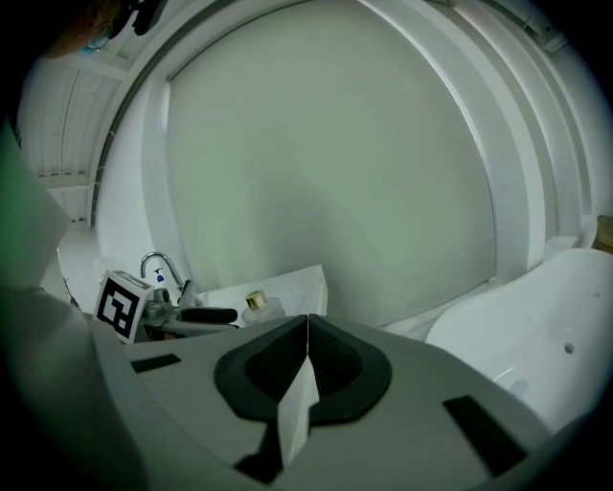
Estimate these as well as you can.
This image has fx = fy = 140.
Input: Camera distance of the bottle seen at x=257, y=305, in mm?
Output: roughly 205 mm
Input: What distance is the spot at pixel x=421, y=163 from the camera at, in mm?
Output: roughly 408 mm
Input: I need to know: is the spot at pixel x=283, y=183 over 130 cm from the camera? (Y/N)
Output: N
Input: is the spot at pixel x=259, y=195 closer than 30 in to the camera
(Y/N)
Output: Y
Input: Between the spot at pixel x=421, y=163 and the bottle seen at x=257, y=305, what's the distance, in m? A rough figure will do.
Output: roughly 0.66 m
